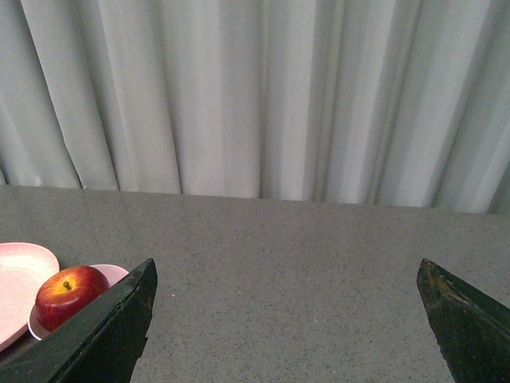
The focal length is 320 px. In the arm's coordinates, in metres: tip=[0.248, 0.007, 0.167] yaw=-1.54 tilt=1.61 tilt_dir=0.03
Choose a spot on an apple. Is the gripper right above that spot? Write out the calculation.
Apple: at (68, 294)
Spot straight below the gripper: below the picture
Offset right in the picture ~ -0.222 m
Offset up in the picture ~ 0.182 m
Picture right, in the arm's axes = (cos(yaw), sin(yaw)) = (cos(-1.54), sin(-1.54)) = (0.031, -1.000)
Picture up, in the arm's axes = (-sin(yaw), cos(yaw)) = (1.000, 0.031)
Move = offset right * picture right + offset up * picture up = -0.222 * (0.031, -1.000) + 0.182 * (1.000, 0.031) = (0.175, 0.228) m
New position = tip + move = (0.248, 0.007) + (0.175, 0.228) = (0.423, 0.235) m
Length of the move = sqrt(0.175**2 + 0.228**2) = 0.287 m
Lined up (within 0.02 m)? 0.287 >= 0.02, so no
